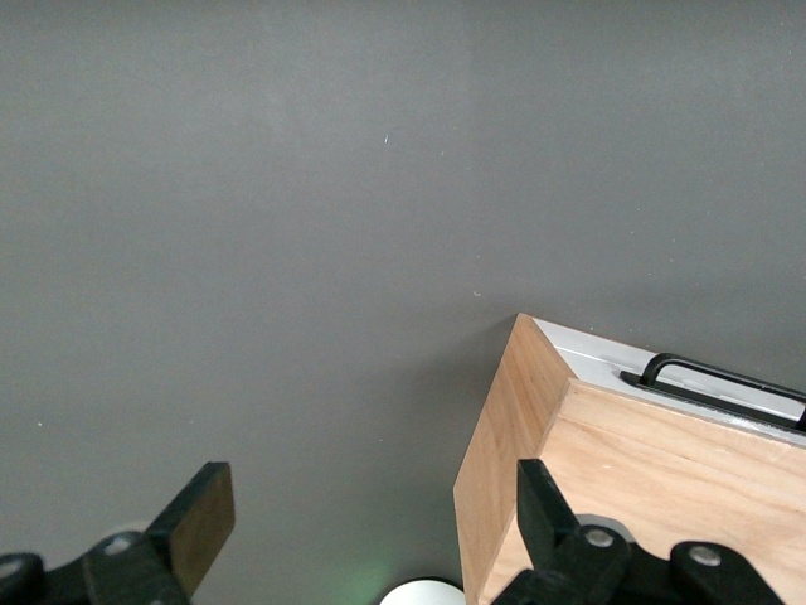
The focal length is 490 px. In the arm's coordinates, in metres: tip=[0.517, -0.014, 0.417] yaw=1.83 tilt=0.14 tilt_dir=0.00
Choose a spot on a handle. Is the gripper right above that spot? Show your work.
Handle: at (723, 373)
Where the gripper would land: (411, 278)
Error right in the image: about 0.280 m
Error up in the image: about -0.062 m
Image right, in the arm's axes = (cos(yaw), sin(yaw)) = (cos(1.83), sin(1.83)) = (-0.256, 0.967)
Image up, in the arm's axes = (-sin(yaw), cos(yaw)) = (-0.967, -0.256)
Move = error right * image right + error up * image up = 0.280 * (-0.256, 0.967) + (-0.062) * (-0.967, -0.256) = (-0.012, 0.287) m
New position = tip + move = (0.517, -0.014) + (-0.012, 0.287) = (0.505, 0.273) m
Distance to move = sqrt((-0.012)^2 + 0.287^2) = 0.287 m
Lined up (within 0.02 m)? 0.287 >= 0.02, so no
